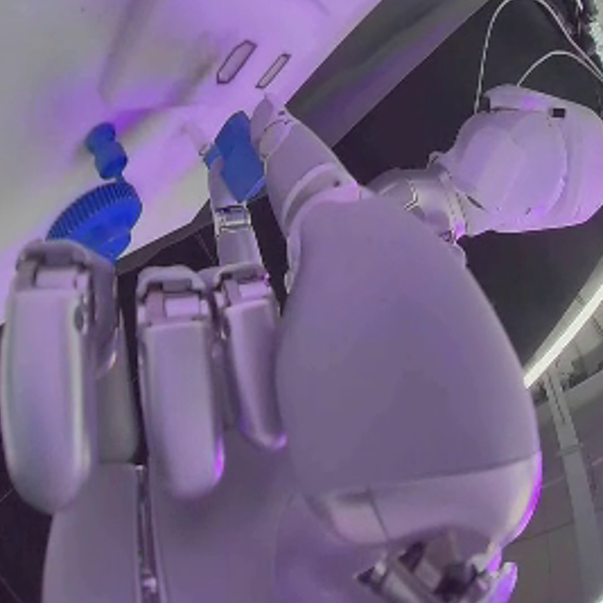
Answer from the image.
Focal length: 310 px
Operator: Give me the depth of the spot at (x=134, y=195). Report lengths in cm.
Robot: Estimated at 15.6 centimeters.
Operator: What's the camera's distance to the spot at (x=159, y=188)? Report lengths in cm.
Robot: 19.9 centimeters.
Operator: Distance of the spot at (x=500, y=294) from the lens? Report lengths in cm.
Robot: Maybe 97.6 centimeters.
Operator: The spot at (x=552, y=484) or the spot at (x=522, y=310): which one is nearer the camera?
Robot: the spot at (x=522, y=310)
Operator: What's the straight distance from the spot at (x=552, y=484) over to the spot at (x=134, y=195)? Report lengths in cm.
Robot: Best guess: 307.3 centimeters.
